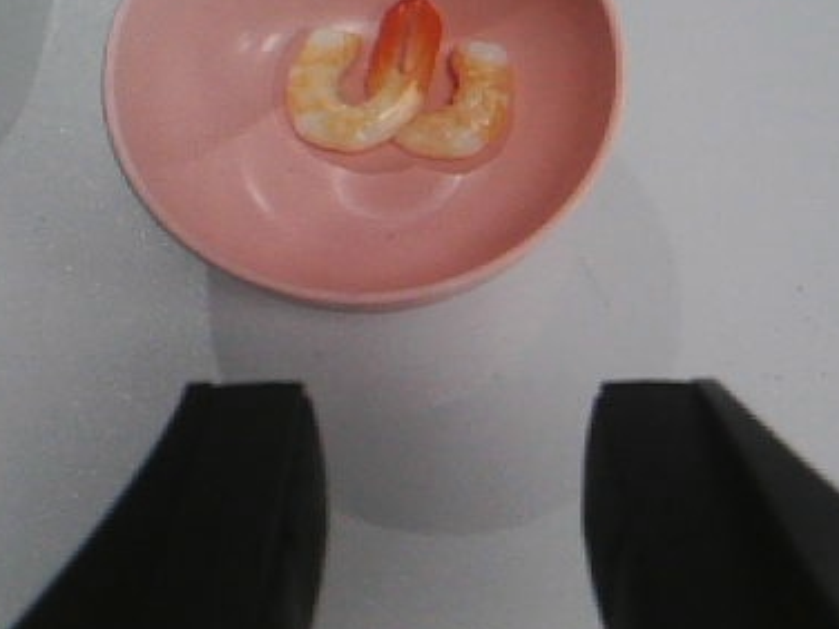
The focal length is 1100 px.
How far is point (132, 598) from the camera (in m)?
0.080
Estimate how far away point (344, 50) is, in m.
0.338
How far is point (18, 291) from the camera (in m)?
0.321
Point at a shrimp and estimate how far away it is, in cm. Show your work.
Location: (451, 132)
Opposite edges: (434, 157), (503, 51)
Apparent size = √((503 − 434)² + (157 − 51)²) = 126 px
Actual size ≈ 3.9 cm
Distance = focal length × actual size / apparent size = 1100 × 3.9 / 126 = 34.0 cm
